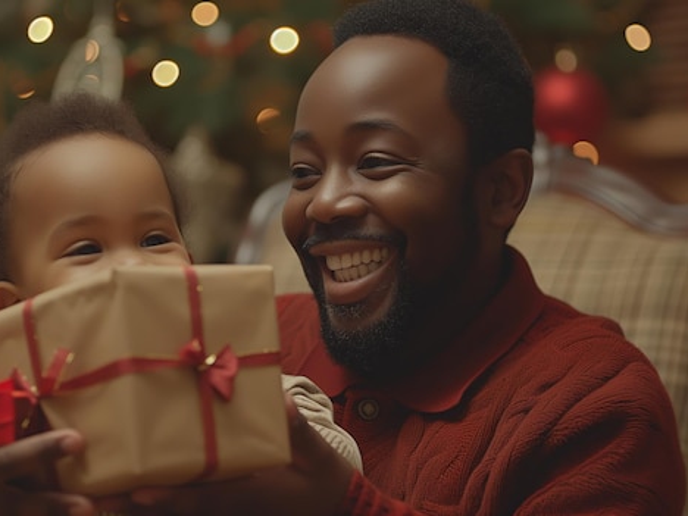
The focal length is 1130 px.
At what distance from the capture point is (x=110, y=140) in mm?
1083

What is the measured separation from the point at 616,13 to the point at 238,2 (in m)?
0.89

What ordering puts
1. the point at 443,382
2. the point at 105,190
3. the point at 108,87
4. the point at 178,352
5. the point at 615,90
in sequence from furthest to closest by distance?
1. the point at 615,90
2. the point at 108,87
3. the point at 443,382
4. the point at 105,190
5. the point at 178,352

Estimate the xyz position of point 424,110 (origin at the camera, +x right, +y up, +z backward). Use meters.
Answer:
(0.08, 0.15, -1.18)

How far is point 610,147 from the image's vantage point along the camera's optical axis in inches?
105

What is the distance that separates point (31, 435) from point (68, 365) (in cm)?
7

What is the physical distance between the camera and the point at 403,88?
1.18 m

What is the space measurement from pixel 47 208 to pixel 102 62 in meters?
1.35

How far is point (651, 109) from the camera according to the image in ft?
8.97

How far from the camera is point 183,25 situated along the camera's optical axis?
8.63 feet

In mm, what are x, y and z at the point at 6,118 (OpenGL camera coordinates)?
(-831, 344, -2784)

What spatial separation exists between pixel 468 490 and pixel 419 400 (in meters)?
0.13

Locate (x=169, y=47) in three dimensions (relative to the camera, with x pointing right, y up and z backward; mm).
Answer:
(-404, 487, -2623)

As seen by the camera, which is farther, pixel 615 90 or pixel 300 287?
pixel 615 90

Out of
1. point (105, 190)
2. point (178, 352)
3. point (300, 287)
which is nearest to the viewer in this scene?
point (178, 352)

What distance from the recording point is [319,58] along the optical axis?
2.52 m

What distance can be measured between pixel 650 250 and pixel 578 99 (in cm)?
80

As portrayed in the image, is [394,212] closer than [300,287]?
Yes

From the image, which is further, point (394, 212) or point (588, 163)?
point (588, 163)

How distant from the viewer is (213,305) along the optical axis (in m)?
0.84

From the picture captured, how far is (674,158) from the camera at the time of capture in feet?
8.69

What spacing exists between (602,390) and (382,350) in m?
0.23

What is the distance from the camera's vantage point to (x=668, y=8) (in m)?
2.66
